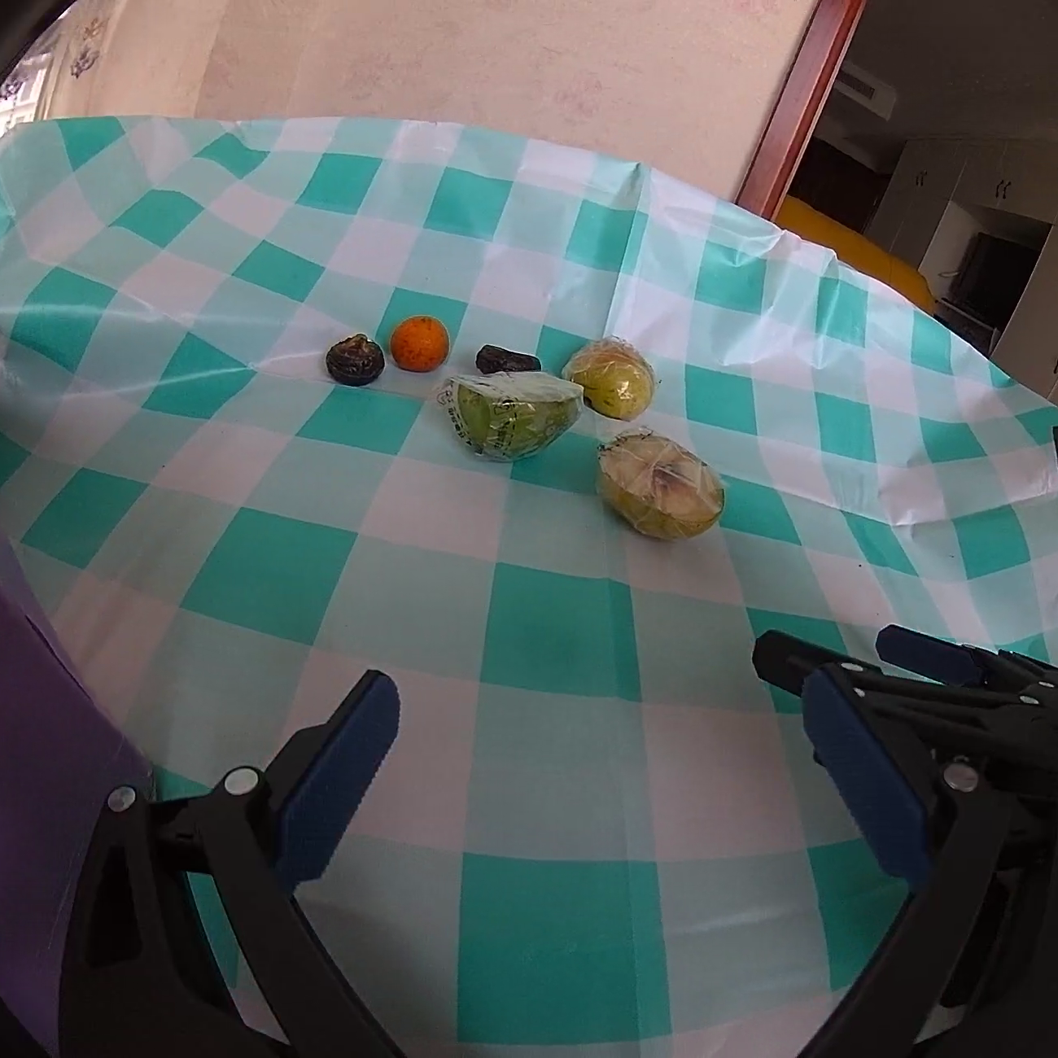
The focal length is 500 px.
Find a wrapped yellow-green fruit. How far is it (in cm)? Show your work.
Location: (611, 378)
Endpoints: (584, 346), (643, 413)
Size in pixels = √((643 - 584)² + (413 - 346)²) = 89 px
Physical size ≈ 6.0 cm
Distance = focal length · physical size / size in pixels = 500 · 6.0 / 89 = 33.7 cm
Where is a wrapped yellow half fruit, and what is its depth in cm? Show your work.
Location: (659, 496)
Endpoints: (600, 448), (712, 525)
Size in pixels = √((712 - 600)² + (525 - 448)²) = 136 px
Physical size ≈ 6.2 cm
Distance = focal length · physical size / size in pixels = 500 · 6.2 / 136 = 22.8 cm
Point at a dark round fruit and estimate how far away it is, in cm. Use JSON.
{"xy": [353, 360], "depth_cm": 25.5}
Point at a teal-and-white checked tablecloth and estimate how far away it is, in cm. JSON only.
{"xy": [571, 651], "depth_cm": 18.0}
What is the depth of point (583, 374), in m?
0.32
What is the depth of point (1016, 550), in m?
0.29
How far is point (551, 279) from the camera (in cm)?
34.6
